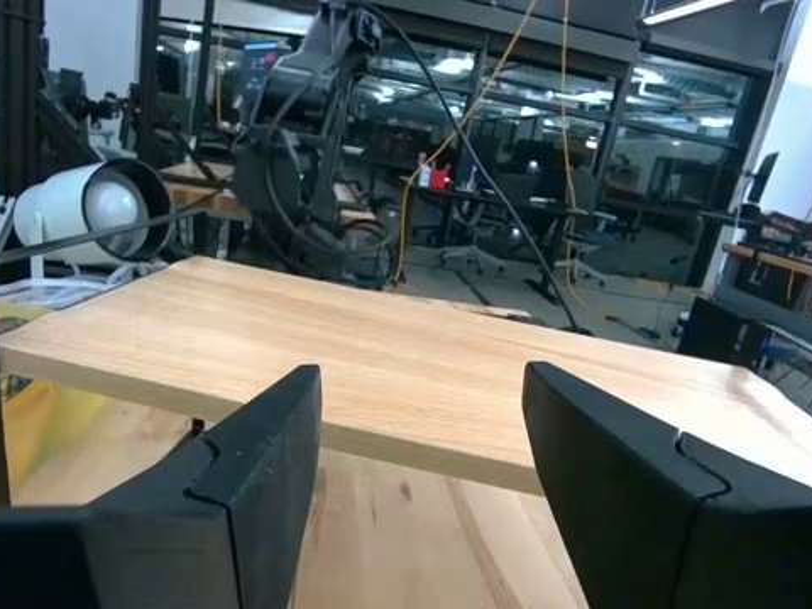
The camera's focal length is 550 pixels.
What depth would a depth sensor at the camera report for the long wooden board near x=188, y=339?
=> 27.2 centimeters from the camera.
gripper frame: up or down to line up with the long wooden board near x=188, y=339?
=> Shift down.
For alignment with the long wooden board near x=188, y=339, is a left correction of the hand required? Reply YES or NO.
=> YES
